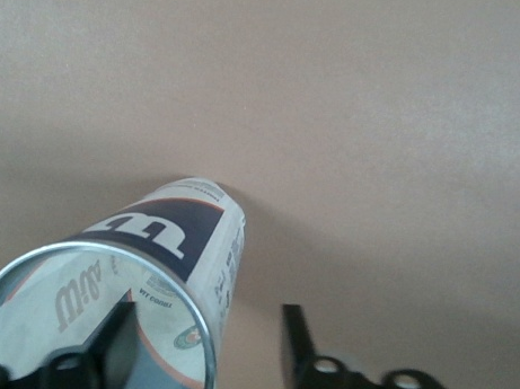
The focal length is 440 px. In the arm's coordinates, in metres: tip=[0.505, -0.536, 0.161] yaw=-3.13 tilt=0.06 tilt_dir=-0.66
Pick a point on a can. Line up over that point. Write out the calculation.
Can: at (168, 250)
Going straight down, the gripper lands at: (208, 342)
Offset right in the picture ≈ -0.011 m
Offset up in the picture ≈ 0.039 m
Picture right, in the arm's axes = (cos(yaw), sin(yaw)) = (cos(-3.13), sin(-3.13)) = (-1.000, -0.012)
Picture up, in the arm's axes = (-sin(yaw), cos(yaw)) = (0.012, -1.000)
Move = offset right × picture right + offset up × picture up = -0.011 × (-1.000, -0.012) + 0.039 × (0.012, -1.000) = (0.011, -0.039) m
New position = tip + move = (0.505, -0.536) + (0.011, -0.039) = (0.516, -0.575) m
Length of the move = √(0.011² + (-0.039)²) = 0.041 m
Lined up before the move (within 0.02 m)? 0.041 ≥ 0.02, so no
